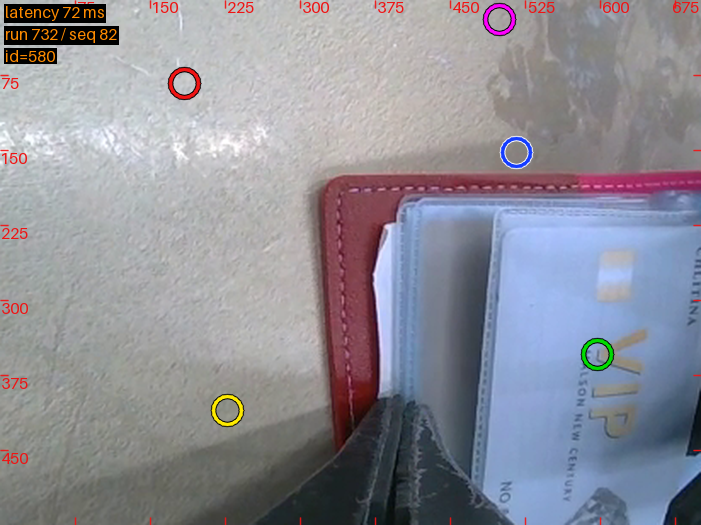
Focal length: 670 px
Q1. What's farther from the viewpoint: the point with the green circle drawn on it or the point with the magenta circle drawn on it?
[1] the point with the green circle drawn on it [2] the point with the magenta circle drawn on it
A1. 2

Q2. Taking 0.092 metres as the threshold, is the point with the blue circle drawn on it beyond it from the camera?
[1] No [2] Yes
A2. 2

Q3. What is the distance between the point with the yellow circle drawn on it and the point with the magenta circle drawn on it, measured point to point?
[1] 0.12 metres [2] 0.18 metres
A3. 1

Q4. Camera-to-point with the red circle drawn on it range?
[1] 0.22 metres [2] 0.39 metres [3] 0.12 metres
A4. 3

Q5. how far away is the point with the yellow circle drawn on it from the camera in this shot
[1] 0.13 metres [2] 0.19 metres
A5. 1

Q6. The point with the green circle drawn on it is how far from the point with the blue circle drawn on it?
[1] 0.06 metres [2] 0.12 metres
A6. 1

